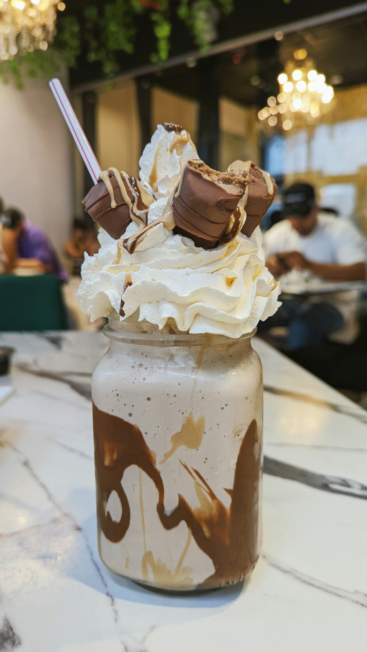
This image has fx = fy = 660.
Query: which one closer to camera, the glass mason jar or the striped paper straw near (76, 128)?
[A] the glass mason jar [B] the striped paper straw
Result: [A]
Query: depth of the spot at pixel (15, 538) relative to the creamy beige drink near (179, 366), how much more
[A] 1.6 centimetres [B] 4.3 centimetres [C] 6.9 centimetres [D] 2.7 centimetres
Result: [C]
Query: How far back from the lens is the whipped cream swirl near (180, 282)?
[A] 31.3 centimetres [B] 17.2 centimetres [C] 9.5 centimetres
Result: [A]
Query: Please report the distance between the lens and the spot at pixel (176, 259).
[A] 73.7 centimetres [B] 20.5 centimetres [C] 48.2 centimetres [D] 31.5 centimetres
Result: [D]
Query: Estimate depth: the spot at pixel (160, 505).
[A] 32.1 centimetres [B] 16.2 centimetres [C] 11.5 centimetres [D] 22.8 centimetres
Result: [A]
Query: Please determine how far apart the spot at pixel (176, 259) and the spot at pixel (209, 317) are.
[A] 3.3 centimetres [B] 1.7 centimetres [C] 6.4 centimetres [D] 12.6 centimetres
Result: [A]
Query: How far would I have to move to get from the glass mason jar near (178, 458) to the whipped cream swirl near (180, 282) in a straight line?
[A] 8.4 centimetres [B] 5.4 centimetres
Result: [A]
